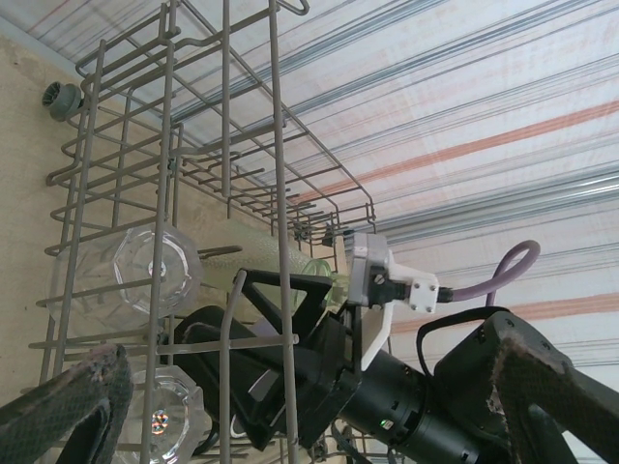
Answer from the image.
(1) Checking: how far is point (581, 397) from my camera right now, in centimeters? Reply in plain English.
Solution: Point (581, 397) has a depth from the camera of 6.6 centimeters.
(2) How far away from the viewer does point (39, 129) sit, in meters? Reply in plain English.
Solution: The estimated depth of point (39, 129) from the camera is 0.335 meters.
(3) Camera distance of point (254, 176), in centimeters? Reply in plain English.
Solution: Point (254, 176) lies at roughly 64.8 centimeters from the camera.
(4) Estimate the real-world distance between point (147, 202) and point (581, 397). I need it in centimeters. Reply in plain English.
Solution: Point (581, 397) lies at a distance from point (147, 202) of about 43.1 centimeters.
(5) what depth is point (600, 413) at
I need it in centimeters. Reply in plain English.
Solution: In this image, the depth of point (600, 413) is roughly 6.3 centimeters.
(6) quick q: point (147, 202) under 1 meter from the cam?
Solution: yes
